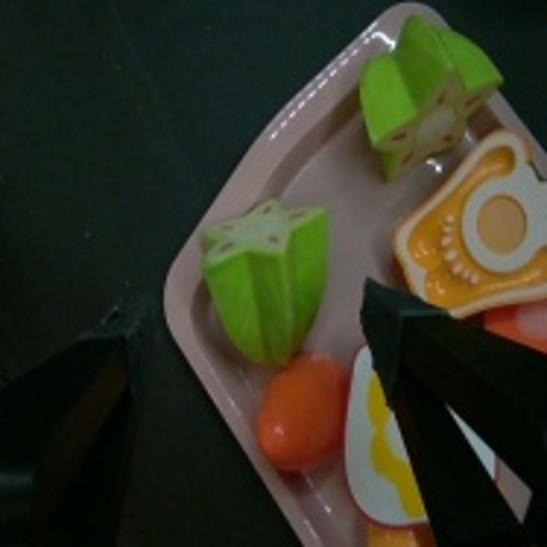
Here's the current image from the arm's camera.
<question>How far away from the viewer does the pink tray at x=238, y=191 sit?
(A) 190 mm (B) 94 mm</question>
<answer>(A)</answer>
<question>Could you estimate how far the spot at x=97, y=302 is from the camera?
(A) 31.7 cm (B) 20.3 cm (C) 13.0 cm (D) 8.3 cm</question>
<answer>(B)</answer>
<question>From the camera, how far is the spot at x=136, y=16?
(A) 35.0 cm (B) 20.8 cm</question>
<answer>(B)</answer>
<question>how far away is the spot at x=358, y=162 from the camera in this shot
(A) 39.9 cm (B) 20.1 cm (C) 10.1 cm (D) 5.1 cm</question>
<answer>(B)</answer>
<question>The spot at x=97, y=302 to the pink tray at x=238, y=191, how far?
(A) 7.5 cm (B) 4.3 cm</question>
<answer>(A)</answer>
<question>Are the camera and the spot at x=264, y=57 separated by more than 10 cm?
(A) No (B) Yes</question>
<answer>(B)</answer>
